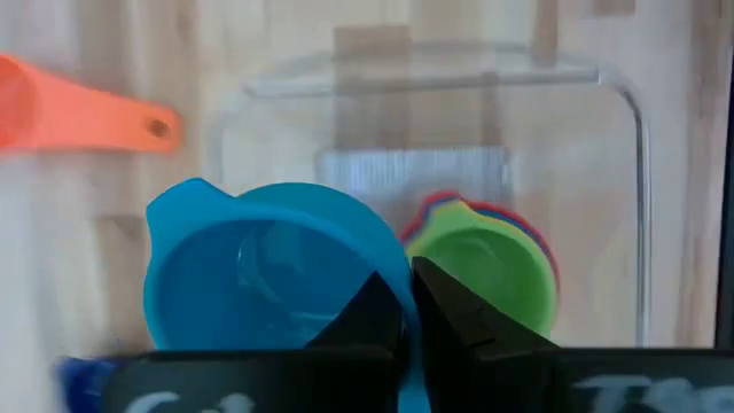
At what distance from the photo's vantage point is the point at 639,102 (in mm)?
219

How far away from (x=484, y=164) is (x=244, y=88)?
15.9cm

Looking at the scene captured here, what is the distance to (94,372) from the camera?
0.796ft

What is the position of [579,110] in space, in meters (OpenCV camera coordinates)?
(0.126, -0.060, 0.222)

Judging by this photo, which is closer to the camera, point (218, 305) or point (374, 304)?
point (374, 304)

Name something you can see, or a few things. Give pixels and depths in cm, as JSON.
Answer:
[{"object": "light blue measuring cup", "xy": [270, 281], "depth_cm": 12.2}]

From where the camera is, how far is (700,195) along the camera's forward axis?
0.221m

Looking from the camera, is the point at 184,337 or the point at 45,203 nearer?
the point at 184,337

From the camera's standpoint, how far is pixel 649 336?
0.757ft

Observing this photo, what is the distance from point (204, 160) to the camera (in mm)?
244

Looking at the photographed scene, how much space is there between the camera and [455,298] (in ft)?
0.252

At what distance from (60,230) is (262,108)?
16.8 cm

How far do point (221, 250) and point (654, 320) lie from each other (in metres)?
0.258

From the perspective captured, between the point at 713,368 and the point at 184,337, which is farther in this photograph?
the point at 184,337

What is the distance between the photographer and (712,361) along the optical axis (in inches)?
1.37

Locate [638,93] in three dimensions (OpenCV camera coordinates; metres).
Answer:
(0.159, -0.070, 0.219)

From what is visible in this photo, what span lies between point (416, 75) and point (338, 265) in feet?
0.507

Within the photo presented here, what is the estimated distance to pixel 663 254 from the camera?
22.6 cm
